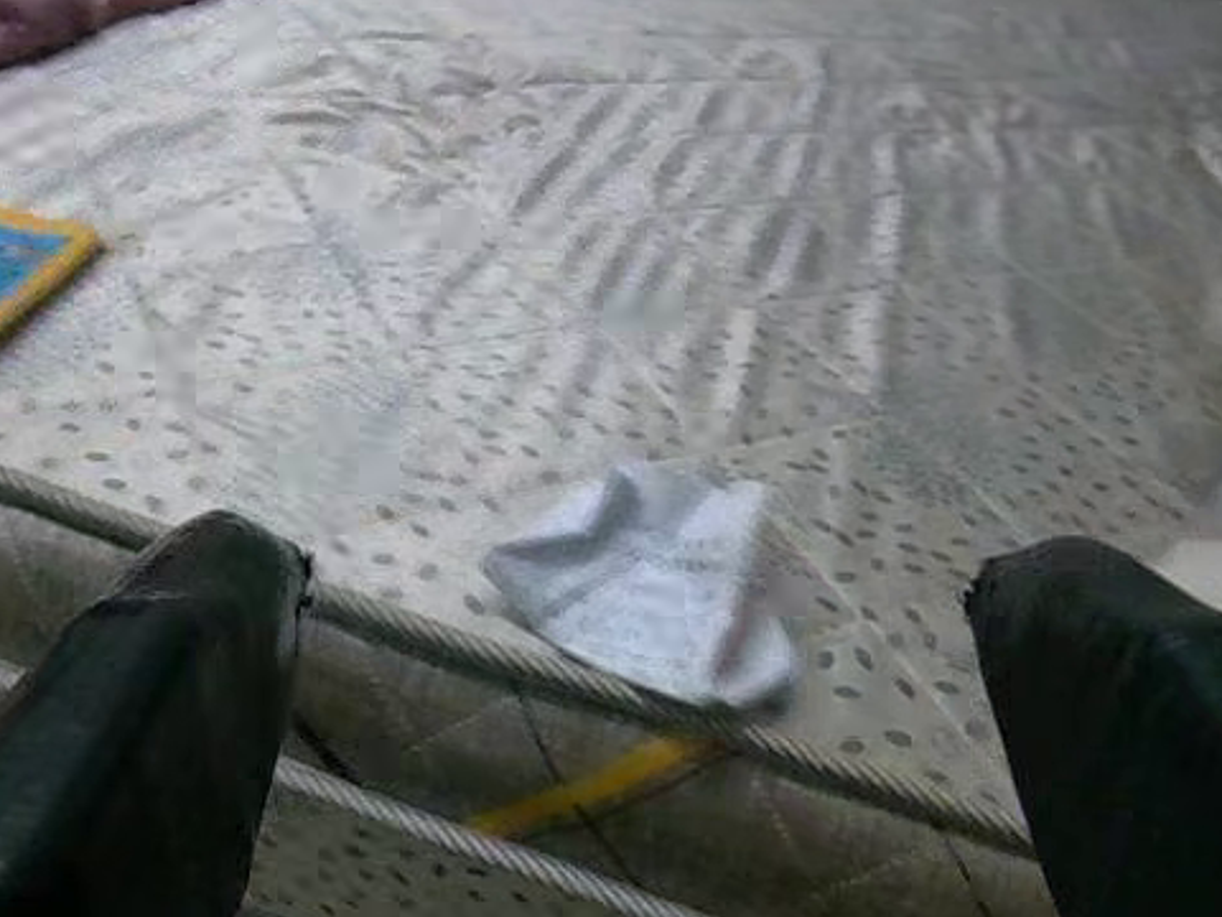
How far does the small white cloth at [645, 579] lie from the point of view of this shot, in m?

approximately 0.358 m

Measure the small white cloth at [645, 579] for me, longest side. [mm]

approximately 119 mm

